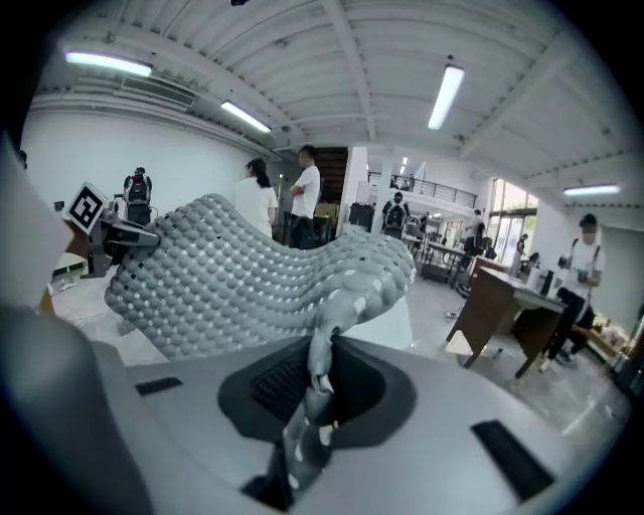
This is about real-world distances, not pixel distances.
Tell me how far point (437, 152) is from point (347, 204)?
91.37 inches

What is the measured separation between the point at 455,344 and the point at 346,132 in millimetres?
3988

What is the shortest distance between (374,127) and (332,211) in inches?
78.14

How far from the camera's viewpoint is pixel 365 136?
261.2 centimetres

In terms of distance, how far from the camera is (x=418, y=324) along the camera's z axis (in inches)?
54.31

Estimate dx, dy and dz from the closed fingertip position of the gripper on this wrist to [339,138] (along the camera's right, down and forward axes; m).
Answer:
(0.317, -2.703, 2.692)

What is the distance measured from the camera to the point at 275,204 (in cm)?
132.4

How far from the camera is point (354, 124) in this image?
7.862 feet

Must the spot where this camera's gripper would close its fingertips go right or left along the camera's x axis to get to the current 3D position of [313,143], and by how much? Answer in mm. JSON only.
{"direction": "left", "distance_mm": 270}

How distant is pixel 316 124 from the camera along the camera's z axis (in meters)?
2.58

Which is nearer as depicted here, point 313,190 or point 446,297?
point 313,190

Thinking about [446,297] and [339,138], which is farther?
[339,138]

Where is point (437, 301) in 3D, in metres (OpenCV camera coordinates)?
(1.675, 0.621, 1.947)

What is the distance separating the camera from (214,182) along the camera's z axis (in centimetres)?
294.1

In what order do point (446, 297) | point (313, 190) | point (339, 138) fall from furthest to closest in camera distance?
1. point (339, 138)
2. point (446, 297)
3. point (313, 190)

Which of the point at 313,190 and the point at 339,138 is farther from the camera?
the point at 339,138

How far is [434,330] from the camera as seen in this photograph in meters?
1.28

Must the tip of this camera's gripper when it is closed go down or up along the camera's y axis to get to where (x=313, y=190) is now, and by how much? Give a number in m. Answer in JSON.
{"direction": "up", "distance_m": 0.852}

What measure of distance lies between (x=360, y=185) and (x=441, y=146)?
2.46 m

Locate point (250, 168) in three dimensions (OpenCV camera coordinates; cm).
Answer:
(-66.7, -81.1, 115.4)

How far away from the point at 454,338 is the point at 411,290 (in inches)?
44.71

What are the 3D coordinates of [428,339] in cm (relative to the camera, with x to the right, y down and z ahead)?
(94.4, 73.3, 115.3)

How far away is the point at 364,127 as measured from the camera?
7.970 feet

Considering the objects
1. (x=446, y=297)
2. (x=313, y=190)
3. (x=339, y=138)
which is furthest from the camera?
(x=339, y=138)

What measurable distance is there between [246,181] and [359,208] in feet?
8.60

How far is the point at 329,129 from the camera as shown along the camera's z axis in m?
2.73

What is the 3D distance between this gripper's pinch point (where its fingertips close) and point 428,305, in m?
2.27
